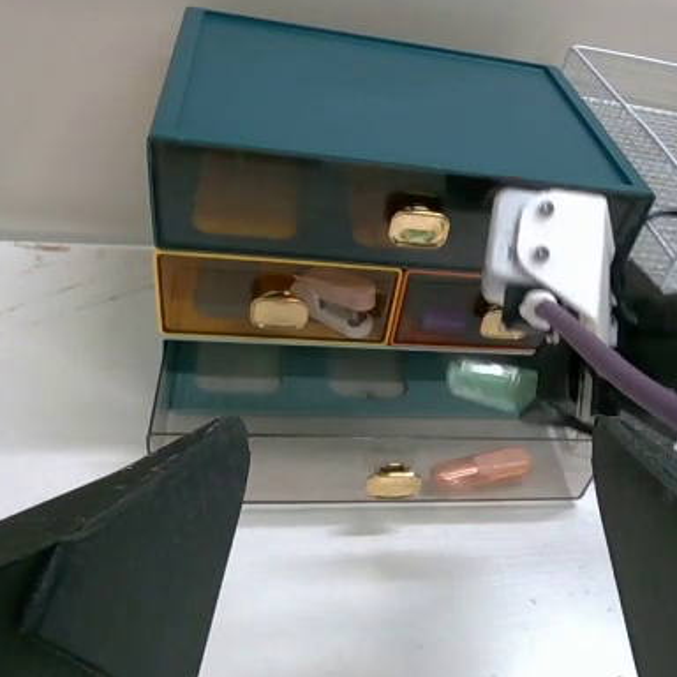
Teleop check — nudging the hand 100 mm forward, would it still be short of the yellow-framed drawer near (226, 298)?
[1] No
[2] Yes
2

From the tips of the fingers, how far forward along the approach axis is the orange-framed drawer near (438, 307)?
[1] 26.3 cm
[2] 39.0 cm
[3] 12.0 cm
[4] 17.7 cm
1

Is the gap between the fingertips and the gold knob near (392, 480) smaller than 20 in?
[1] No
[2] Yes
2

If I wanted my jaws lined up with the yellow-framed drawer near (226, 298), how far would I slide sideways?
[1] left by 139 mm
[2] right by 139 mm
1

